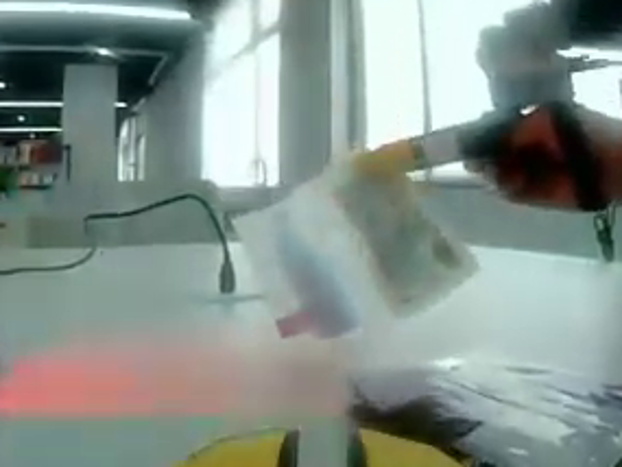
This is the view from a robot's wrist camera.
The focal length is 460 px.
* **true distance the spot at (x=38, y=450) to the packet at pixel (x=359, y=247):** 273 mm
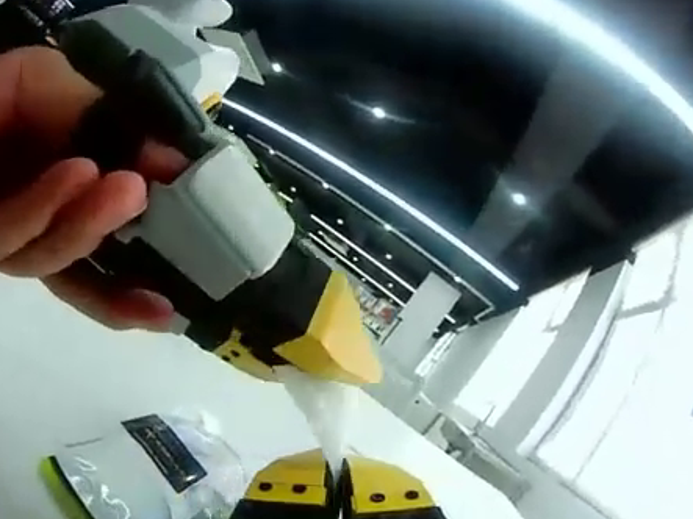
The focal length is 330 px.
* **true distance the spot at (x=252, y=214) to the spot at (x=391, y=294):** 5604 mm
